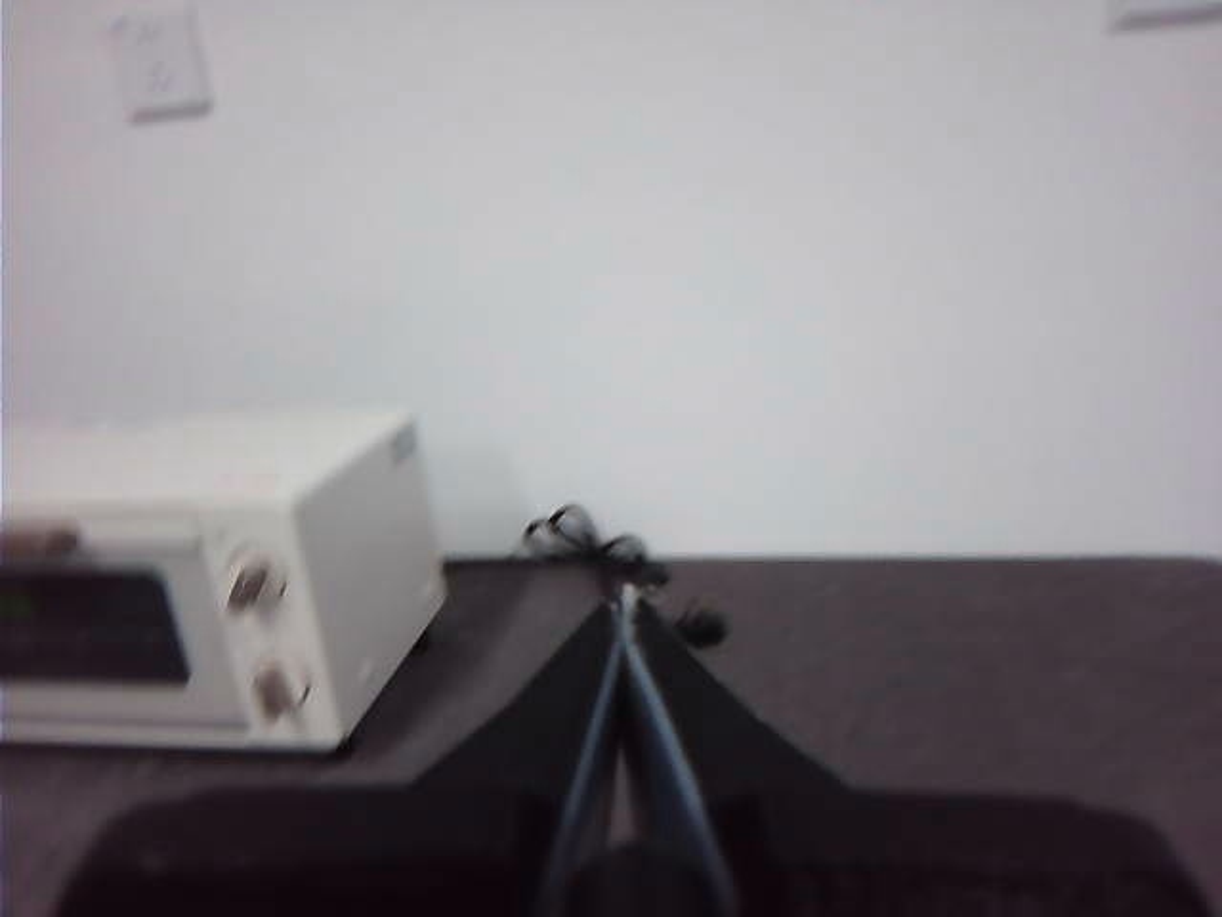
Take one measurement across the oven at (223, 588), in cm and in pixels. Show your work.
Real size ~ 25.1 cm
Edges: (223, 419), (223, 747)
Apparent size = 747 - 419 = 328 px
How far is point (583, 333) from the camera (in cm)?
81.6
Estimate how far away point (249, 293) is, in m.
0.845
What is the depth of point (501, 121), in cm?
76.4
